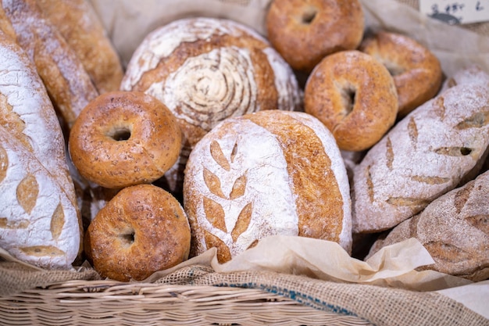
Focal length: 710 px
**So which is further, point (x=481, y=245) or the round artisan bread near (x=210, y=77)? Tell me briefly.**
the round artisan bread near (x=210, y=77)

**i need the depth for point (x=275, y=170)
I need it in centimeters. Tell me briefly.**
Point (x=275, y=170) sits about 65.1 centimeters away.

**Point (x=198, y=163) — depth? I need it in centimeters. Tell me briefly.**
About 67.6 centimeters.

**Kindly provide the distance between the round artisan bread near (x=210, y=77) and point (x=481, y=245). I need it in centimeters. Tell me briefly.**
Looks like 31.3 centimeters.

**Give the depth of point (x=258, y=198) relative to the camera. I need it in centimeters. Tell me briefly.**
The depth is 64.7 centimeters.

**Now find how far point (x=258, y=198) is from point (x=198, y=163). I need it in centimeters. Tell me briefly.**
Approximately 7.2 centimeters.

